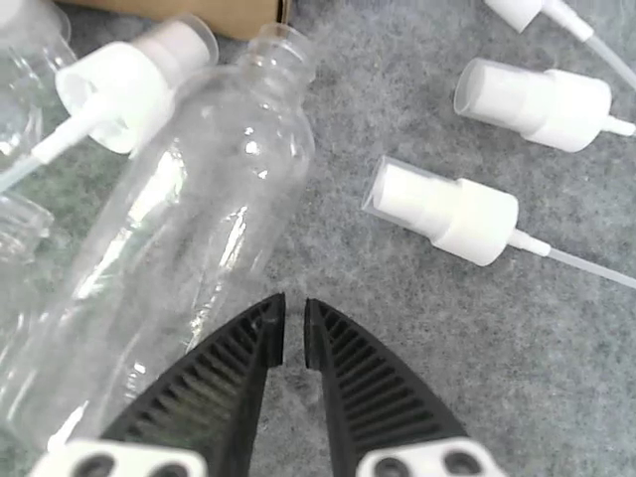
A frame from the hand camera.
### Judge whether the surface at column 603, row 294 lies more than 4 in away from the camera. (yes/no)
Yes

### Is the surface at column 603, row 48 or is the surface at column 285, row 423 the farther one from the camera?
The surface at column 603, row 48

### Could you figure out which of the surface at column 108, row 271 and the surface at column 411, row 383 is farther away?
The surface at column 108, row 271

### Kindly provide the distance between the surface at column 278, row 162 and the bottle at column 169, row 249.
Roughly 1.7 in

### How far into the scene is the bottle at column 169, row 249, counting from the camera?
Roughly 4.9 in

### Now find how far the surface at column 285, row 423 is from the surface at column 603, row 48.
Roughly 6.7 in

### Can you tell how far the surface at column 278, row 162 is from the camera?
Roughly 5.5 in

